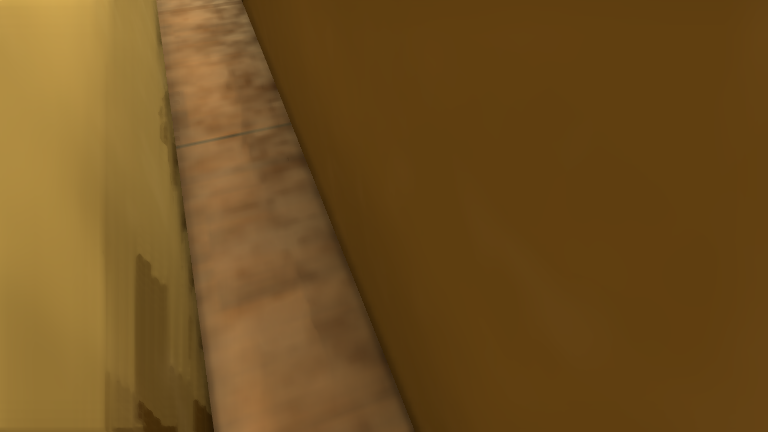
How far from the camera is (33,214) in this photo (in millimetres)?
170

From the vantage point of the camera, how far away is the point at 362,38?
0.766ft

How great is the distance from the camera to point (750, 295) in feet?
0.247

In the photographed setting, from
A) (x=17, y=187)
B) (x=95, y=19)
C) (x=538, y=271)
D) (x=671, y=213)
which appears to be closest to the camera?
(x=671, y=213)

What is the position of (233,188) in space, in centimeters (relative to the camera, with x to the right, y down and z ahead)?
(-17.8, -3.3, 54.2)

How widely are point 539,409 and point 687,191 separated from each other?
0.103 metres

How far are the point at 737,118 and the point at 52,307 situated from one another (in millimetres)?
203

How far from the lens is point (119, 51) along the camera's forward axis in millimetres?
402

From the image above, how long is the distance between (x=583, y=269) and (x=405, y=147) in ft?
0.385

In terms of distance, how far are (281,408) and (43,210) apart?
0.261 m

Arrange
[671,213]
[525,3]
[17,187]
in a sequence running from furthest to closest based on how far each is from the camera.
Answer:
1. [17,187]
2. [525,3]
3. [671,213]

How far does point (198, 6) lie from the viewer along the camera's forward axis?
846 mm

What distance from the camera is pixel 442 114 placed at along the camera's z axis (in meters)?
0.168

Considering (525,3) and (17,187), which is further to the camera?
(17,187)

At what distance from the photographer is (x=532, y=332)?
147mm

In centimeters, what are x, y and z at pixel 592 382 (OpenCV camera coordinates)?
(5.6, 4.5, 12.3)

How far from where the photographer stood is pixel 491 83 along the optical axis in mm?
132

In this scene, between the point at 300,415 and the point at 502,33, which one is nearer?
the point at 502,33

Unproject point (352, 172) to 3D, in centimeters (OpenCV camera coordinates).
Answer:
(-2.3, -3.2, 33.8)

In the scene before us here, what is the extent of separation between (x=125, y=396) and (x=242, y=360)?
0.201m

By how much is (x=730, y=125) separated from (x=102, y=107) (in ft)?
1.100

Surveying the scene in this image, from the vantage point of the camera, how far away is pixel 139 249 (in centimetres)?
29.6

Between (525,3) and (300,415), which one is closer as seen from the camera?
(525,3)
